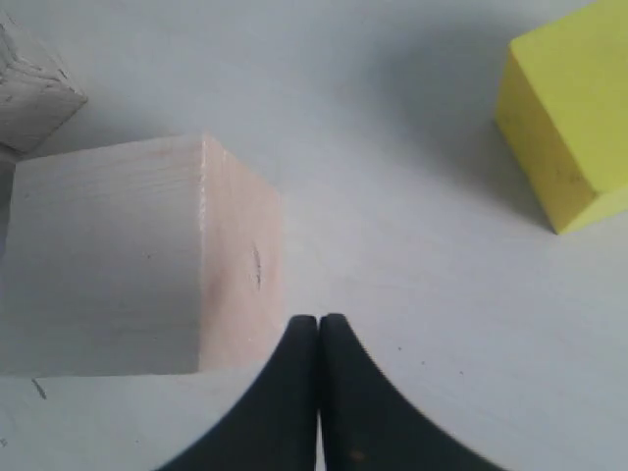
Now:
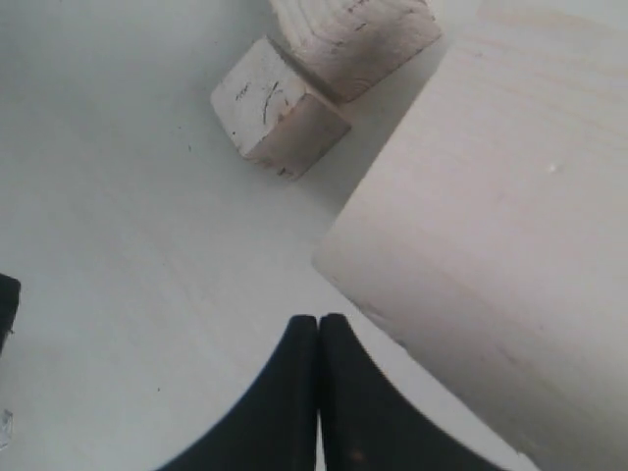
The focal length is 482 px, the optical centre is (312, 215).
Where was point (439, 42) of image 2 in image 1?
[87, 105]
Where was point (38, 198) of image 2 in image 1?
out of view
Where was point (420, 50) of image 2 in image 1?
[74, 111]
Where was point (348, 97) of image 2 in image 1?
[25, 150]
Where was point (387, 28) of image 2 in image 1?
[33, 99]
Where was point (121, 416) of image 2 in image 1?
out of view
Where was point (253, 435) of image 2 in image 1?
on the gripper
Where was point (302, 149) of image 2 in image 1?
out of view
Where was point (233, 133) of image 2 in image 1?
out of view
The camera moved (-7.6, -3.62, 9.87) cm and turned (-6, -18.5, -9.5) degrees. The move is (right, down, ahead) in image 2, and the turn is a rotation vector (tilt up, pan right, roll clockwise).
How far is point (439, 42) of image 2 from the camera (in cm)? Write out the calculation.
In image 1: (87, 105)
Lens distortion: small
Corrected for the turn = (87, 105) rotated by (6, 18.5, 9.5) degrees = (276, 40)
Shift in x = 276 - 439 = -163 px
Pixels from centre = 276 - 312 = -36 px
Depth = (focal length * move right - pixels from centre * move ahead) / shift = (482 * (-7.6) - (-36) * 9.87) / (-163) = (-3663.2 - (-355.32)) / (-163) = -3307.88 / (-163) = 20.3 cm
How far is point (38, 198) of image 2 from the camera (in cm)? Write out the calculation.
In image 1: out of view, so can't triangulate
Estimated depth: about 34.9 cm
